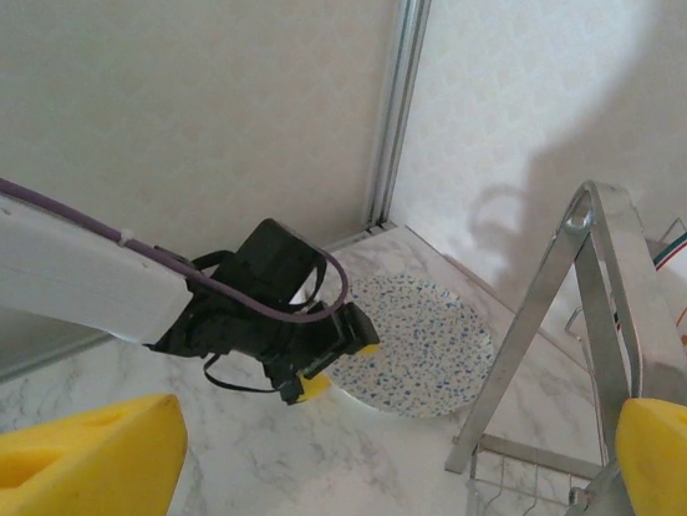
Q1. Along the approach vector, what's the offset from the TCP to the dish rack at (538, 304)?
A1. Roughly 25.9 cm.

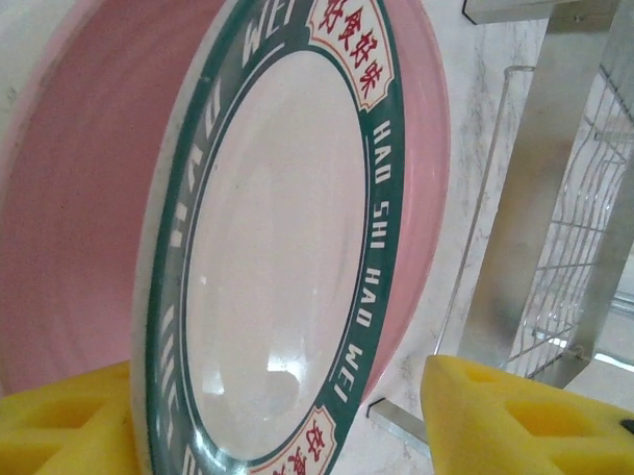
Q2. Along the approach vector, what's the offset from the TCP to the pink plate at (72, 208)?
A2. Roughly 4.1 cm.

